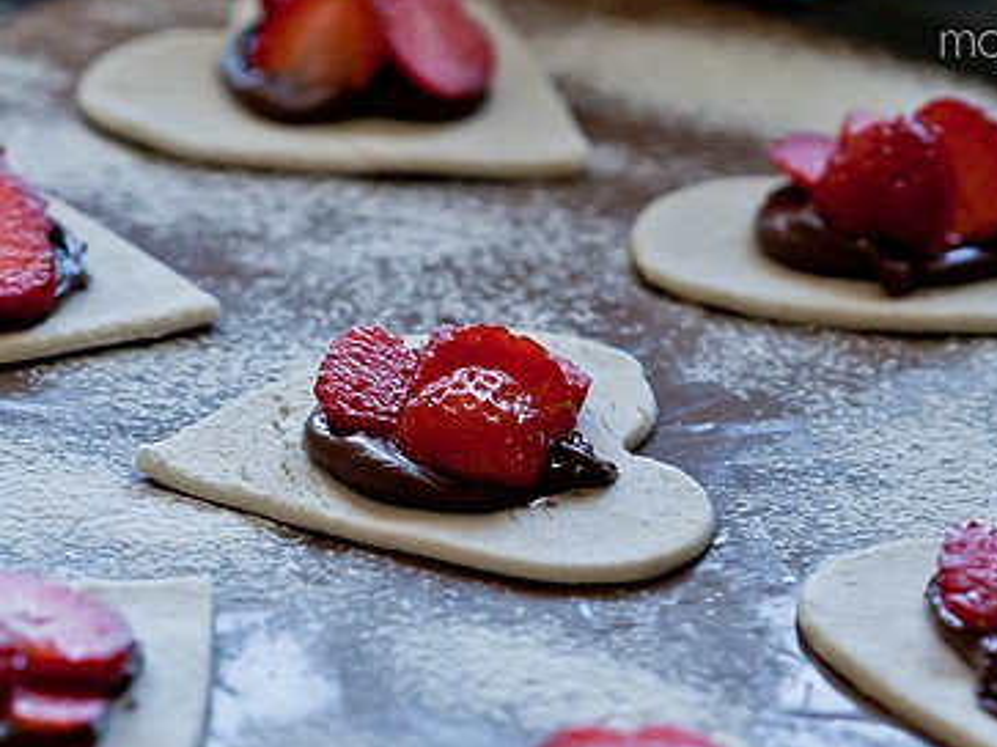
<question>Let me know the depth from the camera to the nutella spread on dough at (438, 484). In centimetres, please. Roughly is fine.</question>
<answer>63 cm or so.</answer>
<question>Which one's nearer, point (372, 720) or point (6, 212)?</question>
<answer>Pretty sure it's point (372, 720).</answer>
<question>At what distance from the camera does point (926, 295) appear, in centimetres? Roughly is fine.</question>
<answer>Looks like 70 cm.</answer>
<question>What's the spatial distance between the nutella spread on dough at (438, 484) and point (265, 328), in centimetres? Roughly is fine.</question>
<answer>Somewhere around 7 cm.</answer>
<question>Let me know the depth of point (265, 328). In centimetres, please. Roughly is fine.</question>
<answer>I'd say 68 cm.</answer>
